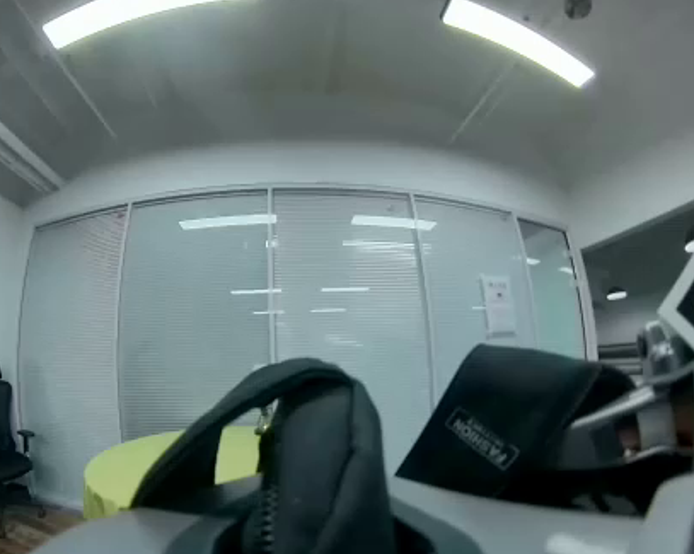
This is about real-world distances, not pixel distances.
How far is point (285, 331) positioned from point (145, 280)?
1.08 meters

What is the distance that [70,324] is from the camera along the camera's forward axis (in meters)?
1.24

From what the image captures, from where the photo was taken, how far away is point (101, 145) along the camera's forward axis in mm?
1784

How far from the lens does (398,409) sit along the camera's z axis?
5.258ft

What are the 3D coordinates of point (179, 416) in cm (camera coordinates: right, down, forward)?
(-105.8, 85.6, 125.0)

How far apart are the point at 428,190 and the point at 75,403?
330.7cm

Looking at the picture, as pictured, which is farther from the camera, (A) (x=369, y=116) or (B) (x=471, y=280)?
(A) (x=369, y=116)

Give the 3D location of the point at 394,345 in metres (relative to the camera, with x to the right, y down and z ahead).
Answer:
(0.341, 0.463, 1.753)

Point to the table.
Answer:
(140,467)

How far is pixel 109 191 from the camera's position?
1.66 m

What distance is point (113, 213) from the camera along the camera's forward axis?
161.0cm

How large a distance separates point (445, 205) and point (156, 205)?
7.831ft

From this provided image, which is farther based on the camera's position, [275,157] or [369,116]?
[369,116]

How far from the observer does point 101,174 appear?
66.61 inches

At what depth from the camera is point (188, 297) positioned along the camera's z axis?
153.3 centimetres

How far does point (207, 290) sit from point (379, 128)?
2119mm

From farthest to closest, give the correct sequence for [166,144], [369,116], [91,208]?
[369,116], [166,144], [91,208]

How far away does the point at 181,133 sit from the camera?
1.97 metres
